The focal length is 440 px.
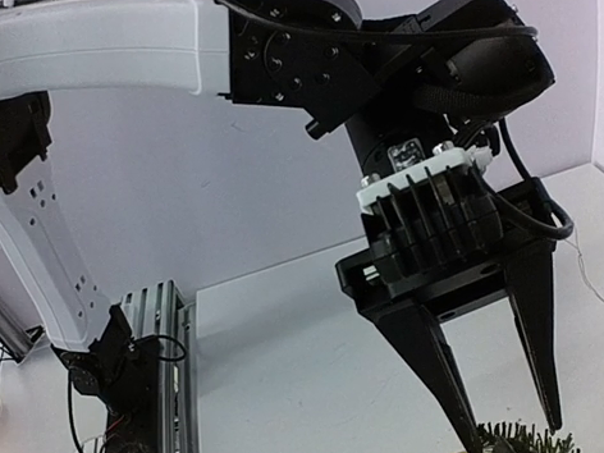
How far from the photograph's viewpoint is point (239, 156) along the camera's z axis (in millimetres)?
562

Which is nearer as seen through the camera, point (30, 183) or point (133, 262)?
point (30, 183)

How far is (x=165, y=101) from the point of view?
1.651 ft

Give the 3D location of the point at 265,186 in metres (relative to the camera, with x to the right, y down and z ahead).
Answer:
(-0.049, -0.054, 0.591)

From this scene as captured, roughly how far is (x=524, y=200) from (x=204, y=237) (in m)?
0.506

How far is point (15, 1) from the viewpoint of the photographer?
22.7cm

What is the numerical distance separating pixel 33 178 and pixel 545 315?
0.359 m

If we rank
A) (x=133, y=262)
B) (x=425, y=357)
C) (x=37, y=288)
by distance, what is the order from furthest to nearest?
(x=133, y=262) > (x=37, y=288) > (x=425, y=357)

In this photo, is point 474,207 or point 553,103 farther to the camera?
point 553,103

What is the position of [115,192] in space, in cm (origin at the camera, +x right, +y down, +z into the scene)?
(-25.0, -4.7, 55.5)

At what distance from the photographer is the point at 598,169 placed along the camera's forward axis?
63.3 cm

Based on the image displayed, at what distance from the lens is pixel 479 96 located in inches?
7.94

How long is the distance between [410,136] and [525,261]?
9.1 centimetres

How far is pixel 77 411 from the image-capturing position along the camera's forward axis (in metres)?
0.513

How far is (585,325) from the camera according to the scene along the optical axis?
426 millimetres

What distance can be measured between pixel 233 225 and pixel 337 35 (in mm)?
449

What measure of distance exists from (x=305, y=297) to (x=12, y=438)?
0.489m

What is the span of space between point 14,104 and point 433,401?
46.5 cm

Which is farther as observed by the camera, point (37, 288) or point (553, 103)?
point (553, 103)

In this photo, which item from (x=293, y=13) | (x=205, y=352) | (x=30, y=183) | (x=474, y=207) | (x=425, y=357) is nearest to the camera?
(x=474, y=207)

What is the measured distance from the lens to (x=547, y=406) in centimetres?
15.0

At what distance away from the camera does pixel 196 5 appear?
0.196 metres

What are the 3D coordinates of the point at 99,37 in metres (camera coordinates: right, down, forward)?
(-0.113, -0.105, 0.212)
